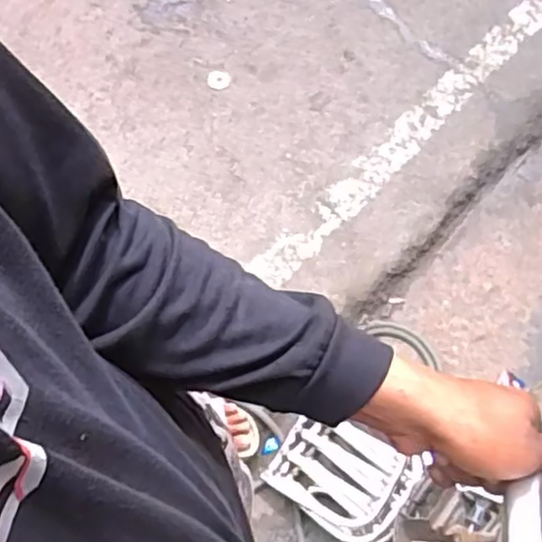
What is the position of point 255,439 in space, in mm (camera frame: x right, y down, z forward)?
(-34, 355, 1436)

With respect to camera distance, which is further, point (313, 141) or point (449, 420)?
point (313, 141)

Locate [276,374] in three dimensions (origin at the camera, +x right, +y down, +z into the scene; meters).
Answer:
(0.003, 0.060, 0.399)

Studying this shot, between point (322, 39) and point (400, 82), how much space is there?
255 mm

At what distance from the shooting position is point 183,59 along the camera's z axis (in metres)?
1.746

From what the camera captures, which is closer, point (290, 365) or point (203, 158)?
point (290, 365)

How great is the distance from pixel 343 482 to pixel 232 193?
0.701 m

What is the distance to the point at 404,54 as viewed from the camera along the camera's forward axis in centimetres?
175.8

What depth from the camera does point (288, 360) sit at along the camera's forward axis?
0.399 metres

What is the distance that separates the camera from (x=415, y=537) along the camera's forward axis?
1213 mm

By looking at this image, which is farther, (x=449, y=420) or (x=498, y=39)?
(x=498, y=39)

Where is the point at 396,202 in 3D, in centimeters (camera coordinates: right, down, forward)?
(30.2, -17.0, 161.0)

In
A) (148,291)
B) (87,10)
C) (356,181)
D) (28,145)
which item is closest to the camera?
(28,145)

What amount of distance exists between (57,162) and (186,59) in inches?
59.12

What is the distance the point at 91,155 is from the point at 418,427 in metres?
0.251

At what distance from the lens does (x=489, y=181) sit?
1.676 metres

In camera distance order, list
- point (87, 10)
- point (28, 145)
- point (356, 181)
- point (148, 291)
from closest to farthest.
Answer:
1. point (28, 145)
2. point (148, 291)
3. point (356, 181)
4. point (87, 10)

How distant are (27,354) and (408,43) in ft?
5.762

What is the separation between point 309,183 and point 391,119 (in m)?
0.281

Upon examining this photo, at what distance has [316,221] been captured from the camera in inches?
62.57

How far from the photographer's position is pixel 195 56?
5.743ft

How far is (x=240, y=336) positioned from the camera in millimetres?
400

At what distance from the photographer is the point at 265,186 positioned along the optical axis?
161.6 centimetres
